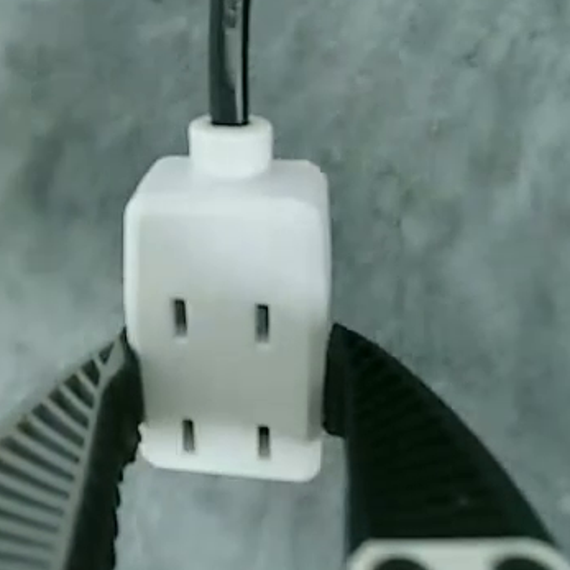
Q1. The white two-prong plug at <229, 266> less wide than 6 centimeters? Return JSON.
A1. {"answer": true}

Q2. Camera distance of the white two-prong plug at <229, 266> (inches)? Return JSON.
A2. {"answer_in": 4.3}

